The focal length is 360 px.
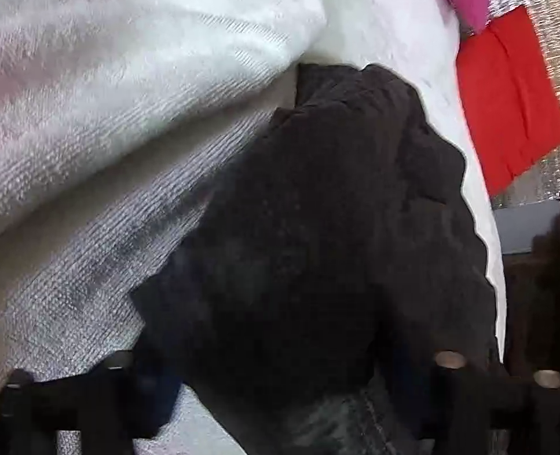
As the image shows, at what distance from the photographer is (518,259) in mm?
1081

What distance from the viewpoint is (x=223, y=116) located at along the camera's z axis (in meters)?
0.155

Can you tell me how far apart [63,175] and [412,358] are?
0.116 meters

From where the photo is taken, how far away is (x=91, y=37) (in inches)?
4.10

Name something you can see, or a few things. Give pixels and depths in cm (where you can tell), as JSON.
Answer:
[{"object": "black garment", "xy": [322, 242]}, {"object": "white towelling-covered bed", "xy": [21, 45], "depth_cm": 8.6}]

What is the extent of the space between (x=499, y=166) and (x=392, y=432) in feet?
2.803

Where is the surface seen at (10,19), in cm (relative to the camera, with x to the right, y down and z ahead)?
(-9.6, -7.0, 8.2)

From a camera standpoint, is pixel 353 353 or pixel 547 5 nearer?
pixel 353 353

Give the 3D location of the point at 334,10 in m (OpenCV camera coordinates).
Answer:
(0.047, -0.186, 0.262)

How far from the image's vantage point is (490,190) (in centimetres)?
78.8

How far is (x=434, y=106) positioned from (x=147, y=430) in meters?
0.522

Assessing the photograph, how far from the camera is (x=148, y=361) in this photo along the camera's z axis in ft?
0.280

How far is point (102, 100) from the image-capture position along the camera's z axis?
0.349ft

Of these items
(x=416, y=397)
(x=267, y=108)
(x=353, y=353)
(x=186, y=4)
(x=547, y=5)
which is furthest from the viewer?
(x=547, y=5)

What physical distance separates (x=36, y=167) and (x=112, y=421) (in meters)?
0.078

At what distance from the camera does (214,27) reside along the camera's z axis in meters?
0.146

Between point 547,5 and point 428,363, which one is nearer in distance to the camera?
point 428,363

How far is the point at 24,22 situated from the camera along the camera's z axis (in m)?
0.086
